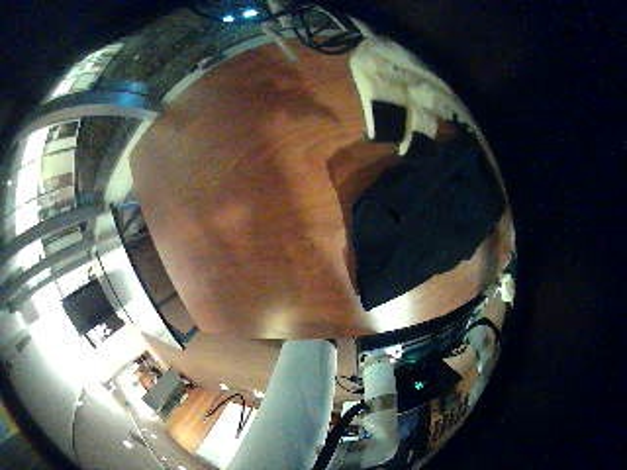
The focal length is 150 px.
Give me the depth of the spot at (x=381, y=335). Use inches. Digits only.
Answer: 12.1
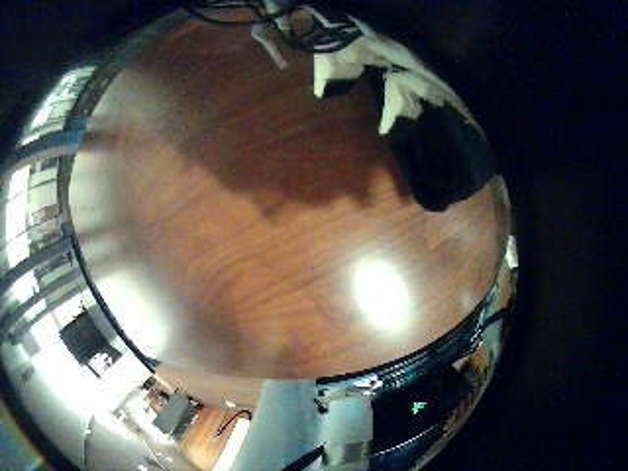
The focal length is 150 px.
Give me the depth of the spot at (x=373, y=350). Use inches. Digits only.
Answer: 3.9
